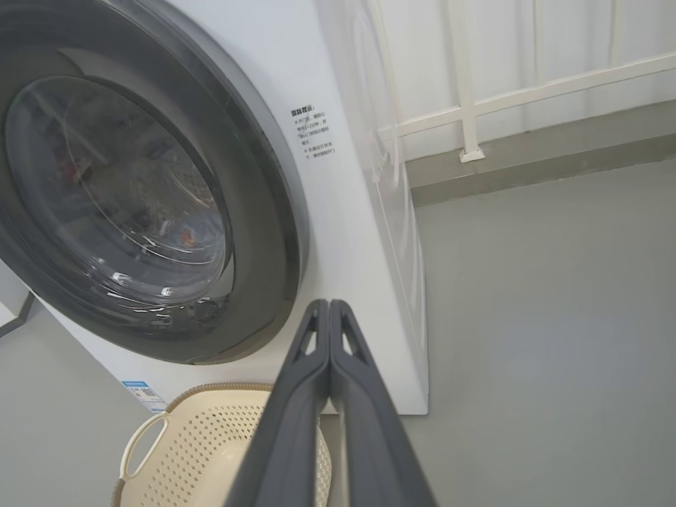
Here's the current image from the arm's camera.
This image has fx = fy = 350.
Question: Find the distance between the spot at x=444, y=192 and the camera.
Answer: 1045 millimetres

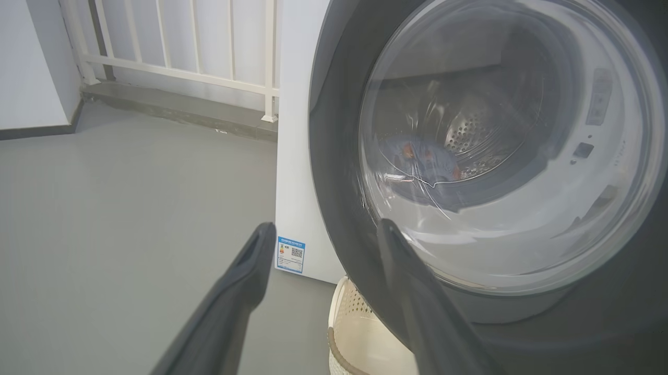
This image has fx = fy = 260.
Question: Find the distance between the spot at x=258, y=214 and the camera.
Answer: 808 millimetres

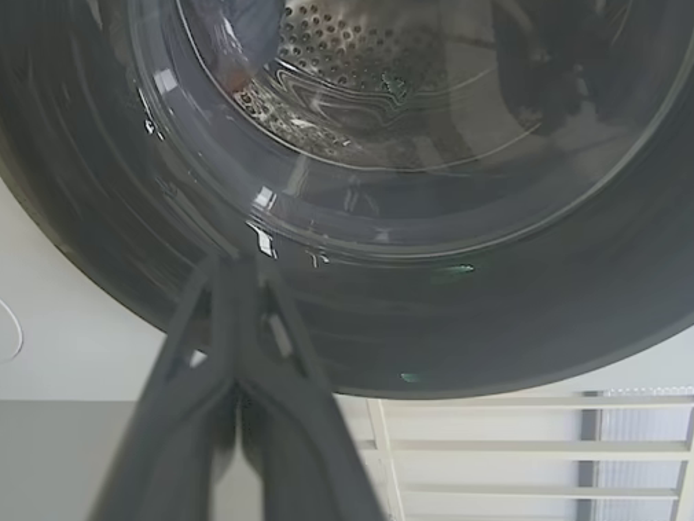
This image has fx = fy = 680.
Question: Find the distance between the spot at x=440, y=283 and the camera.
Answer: 415 millimetres

